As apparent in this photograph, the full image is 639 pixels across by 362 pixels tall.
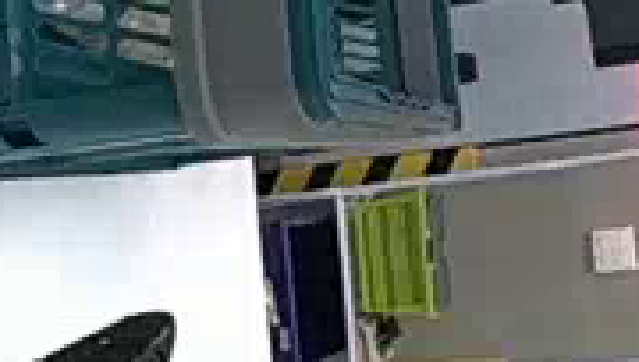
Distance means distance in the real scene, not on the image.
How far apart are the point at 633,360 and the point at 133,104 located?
2128mm

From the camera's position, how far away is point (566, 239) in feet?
7.252

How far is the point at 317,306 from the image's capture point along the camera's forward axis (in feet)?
6.964

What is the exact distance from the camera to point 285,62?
0.968ft

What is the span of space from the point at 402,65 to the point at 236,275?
0.980 feet

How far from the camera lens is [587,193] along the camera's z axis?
219.2 cm

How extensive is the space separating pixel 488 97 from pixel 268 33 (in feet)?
6.800

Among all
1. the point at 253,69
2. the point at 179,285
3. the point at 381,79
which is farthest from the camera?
the point at 179,285

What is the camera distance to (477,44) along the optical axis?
90.34 inches

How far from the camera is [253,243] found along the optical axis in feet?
2.696

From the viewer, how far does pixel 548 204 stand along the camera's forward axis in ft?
7.329

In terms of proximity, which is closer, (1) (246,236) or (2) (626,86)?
(1) (246,236)

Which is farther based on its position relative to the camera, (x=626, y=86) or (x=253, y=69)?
(x=626, y=86)

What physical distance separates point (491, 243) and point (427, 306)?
15.32 inches

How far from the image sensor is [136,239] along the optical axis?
25.24 inches

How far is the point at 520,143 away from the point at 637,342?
0.675 m

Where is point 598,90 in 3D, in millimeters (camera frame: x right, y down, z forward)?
(823, -265, 2177)

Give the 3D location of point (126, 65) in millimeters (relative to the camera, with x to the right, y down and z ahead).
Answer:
(-75, -47, 328)

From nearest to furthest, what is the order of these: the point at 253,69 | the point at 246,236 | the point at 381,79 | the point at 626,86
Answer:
the point at 253,69, the point at 381,79, the point at 246,236, the point at 626,86

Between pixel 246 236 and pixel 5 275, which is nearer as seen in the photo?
pixel 5 275

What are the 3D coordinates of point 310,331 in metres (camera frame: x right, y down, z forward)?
(-0.012, 0.382, 2.057)

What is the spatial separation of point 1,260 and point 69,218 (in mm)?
65

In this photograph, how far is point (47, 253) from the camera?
0.553 m
